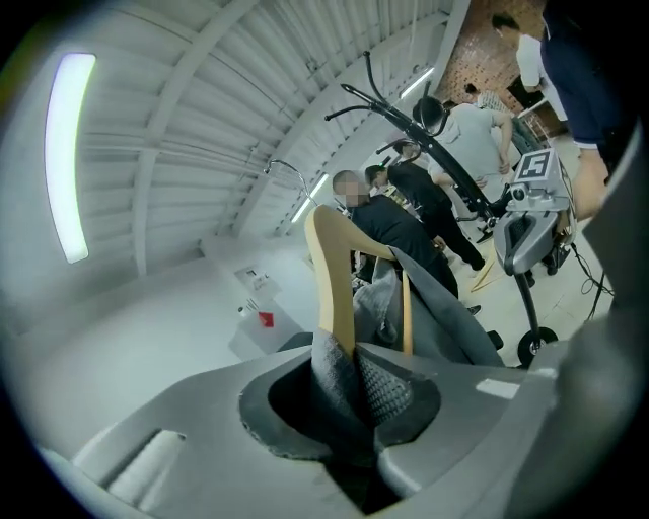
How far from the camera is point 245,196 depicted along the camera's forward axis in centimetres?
202.0

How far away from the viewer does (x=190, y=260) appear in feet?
5.58

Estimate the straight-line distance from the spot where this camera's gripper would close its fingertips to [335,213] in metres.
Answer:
0.10

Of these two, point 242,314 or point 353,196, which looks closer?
point 353,196

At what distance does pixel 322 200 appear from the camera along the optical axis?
3.68 m

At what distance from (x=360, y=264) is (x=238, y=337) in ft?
4.82

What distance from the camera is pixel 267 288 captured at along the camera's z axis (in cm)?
218.1

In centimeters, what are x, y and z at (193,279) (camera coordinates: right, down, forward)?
(-170.1, 23.5, 155.8)

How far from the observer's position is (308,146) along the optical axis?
2.14 metres

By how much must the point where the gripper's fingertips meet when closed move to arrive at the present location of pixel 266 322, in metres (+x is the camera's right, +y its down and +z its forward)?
(-0.601, 0.547, 1.244)

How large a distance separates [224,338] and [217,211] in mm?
1627

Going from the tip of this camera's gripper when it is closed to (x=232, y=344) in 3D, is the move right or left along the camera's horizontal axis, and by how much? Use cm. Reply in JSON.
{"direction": "left", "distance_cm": 98.0}

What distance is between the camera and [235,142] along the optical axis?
1226mm

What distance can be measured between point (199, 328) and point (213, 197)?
1541mm

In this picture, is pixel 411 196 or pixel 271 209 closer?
pixel 411 196

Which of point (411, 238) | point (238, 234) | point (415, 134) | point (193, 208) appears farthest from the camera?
point (238, 234)

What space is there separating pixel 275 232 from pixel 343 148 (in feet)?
8.04

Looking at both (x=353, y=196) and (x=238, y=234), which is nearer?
(x=353, y=196)

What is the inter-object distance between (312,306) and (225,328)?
4.833 ft

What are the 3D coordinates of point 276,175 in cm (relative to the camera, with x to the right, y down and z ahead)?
(-73.6, -121.7, 196.1)

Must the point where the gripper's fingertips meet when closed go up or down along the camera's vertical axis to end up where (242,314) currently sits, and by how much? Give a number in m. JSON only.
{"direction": "down", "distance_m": 0.489}

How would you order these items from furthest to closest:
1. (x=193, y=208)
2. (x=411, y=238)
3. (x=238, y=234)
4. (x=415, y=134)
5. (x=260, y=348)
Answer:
(x=238, y=234) > (x=193, y=208) > (x=260, y=348) > (x=411, y=238) > (x=415, y=134)

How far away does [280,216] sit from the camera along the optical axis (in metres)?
3.33

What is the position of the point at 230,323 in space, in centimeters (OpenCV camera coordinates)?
(-115.3, 75.2, 156.2)

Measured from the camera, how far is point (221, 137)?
1.05 metres

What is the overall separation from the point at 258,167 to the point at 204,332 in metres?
2.12

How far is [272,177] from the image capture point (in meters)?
1.89
